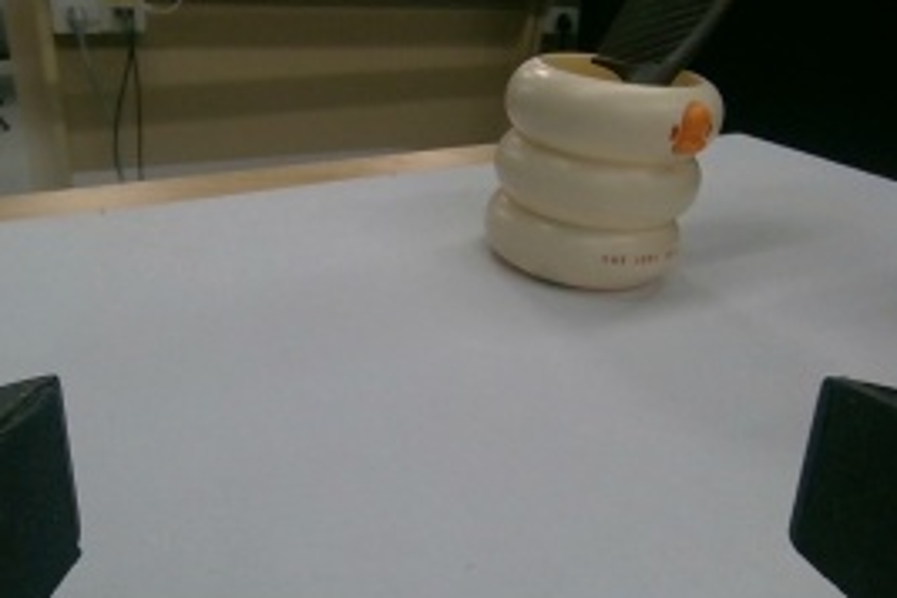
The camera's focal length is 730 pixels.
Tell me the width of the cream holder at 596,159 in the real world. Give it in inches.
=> approximately 4 in
